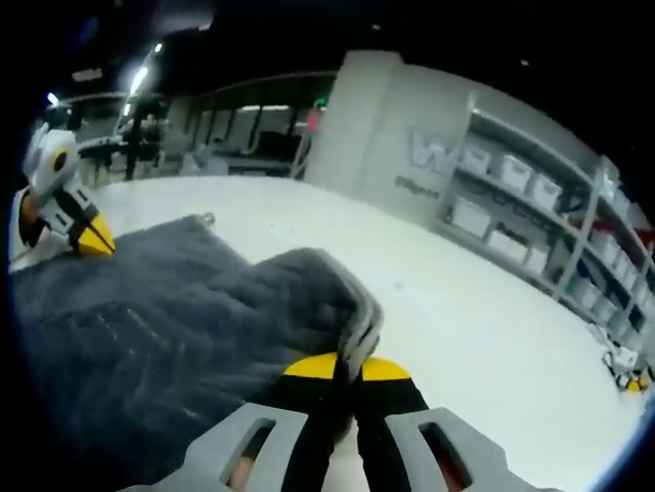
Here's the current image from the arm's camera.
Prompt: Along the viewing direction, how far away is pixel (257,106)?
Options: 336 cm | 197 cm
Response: 336 cm

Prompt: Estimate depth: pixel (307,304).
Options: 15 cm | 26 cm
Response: 15 cm

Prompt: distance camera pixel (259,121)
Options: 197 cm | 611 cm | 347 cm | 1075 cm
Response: 347 cm

